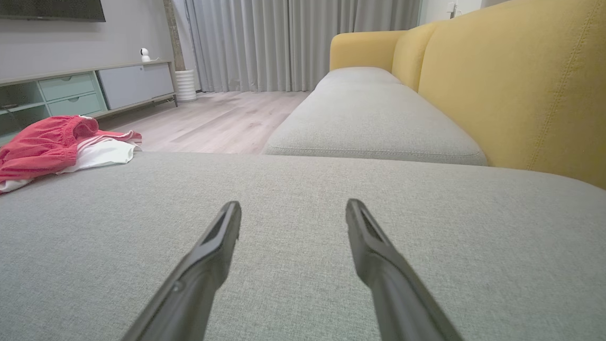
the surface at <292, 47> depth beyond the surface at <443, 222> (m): 3.31
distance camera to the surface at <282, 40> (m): 3.57
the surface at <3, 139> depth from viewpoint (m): 1.44
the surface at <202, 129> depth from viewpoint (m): 2.09
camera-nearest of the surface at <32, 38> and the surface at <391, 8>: surface at <32, 38>
